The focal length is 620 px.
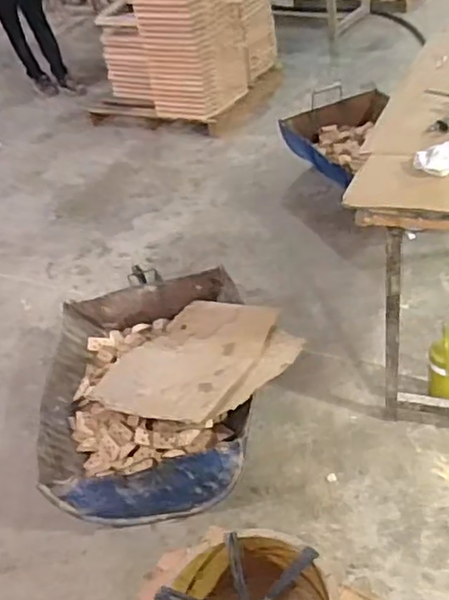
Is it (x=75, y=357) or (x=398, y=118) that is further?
(x=75, y=357)

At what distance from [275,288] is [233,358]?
678 mm

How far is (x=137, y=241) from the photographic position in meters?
2.935

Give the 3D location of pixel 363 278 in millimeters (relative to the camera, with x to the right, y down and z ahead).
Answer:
(529, -79, 2367)

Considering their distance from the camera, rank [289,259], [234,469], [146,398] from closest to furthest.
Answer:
1. [234,469]
2. [146,398]
3. [289,259]

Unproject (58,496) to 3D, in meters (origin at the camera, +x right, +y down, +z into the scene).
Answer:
(-0.453, 0.535, 1.676)

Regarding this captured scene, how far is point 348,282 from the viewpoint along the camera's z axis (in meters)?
2.389

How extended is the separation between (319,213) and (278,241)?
21.3 cm

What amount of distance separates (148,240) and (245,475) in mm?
1405

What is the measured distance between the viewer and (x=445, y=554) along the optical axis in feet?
5.038

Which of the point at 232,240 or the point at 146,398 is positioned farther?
the point at 232,240

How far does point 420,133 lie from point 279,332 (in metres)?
0.675

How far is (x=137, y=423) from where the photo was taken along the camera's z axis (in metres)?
1.862

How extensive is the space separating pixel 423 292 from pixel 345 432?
684 mm

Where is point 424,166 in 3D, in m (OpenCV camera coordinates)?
(0.472, -0.310, 1.493)

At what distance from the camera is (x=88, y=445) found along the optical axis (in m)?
1.910

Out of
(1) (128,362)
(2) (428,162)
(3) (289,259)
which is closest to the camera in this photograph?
(2) (428,162)

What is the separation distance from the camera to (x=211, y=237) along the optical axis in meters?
2.882

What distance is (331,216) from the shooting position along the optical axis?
2614 mm

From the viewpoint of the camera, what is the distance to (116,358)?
216.9 cm

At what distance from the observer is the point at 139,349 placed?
215.9 cm

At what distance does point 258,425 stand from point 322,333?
43.7 cm
